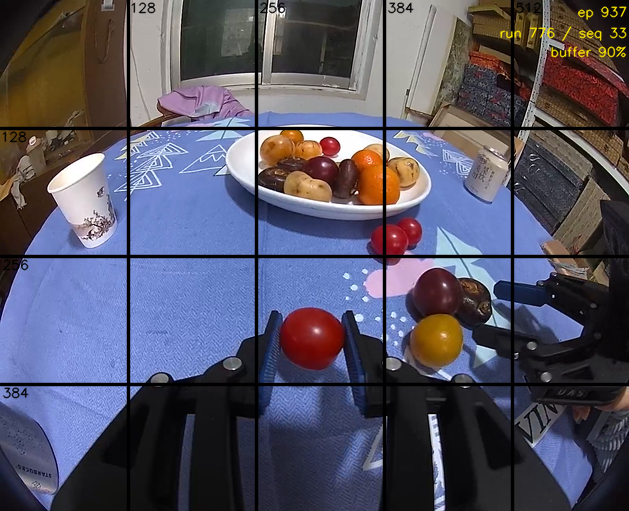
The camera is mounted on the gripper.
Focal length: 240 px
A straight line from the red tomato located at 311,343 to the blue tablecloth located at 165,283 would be 14 centimeters long.
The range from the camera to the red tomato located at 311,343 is 10 centimeters.
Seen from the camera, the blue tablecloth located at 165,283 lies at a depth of 17 centimeters.
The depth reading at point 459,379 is 6 centimeters.
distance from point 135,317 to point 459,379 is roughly 20 centimeters
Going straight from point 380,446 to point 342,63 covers 166 centimeters.
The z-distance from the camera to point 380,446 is 11 centimeters.
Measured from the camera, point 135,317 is 14 centimeters away.
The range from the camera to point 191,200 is 25 centimeters.
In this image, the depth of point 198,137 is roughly 38 centimeters.
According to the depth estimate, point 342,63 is 111 centimeters from the camera.
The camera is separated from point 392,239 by 19 centimeters.
